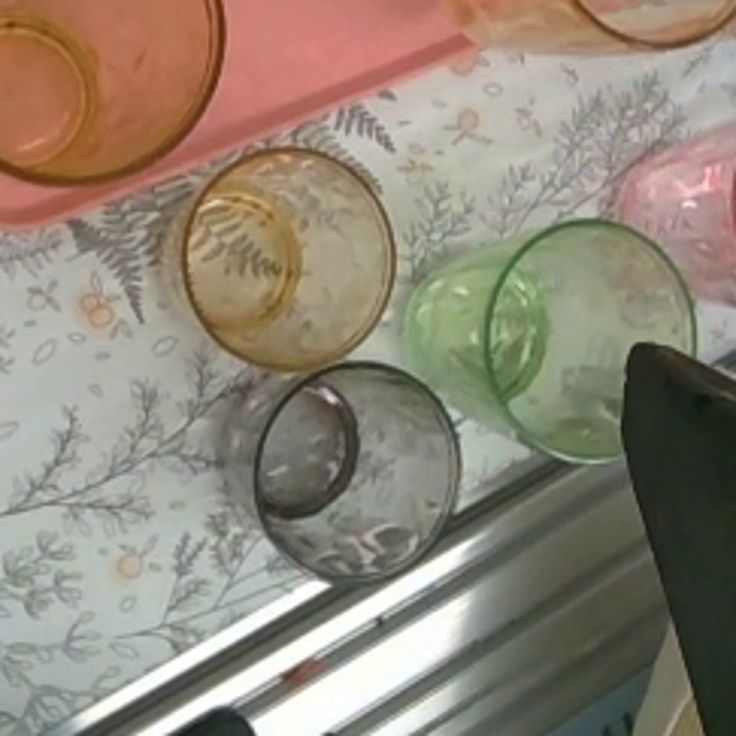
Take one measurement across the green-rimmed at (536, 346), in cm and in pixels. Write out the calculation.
Real size ≈ 8.4 cm
Endpoints: (481, 422), (622, 229)
Size in pixels = √((622 − 481)² + (422 − 229)²) = 239 px
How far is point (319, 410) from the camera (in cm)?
45.6
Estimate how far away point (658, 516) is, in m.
0.136
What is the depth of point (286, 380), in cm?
39.8
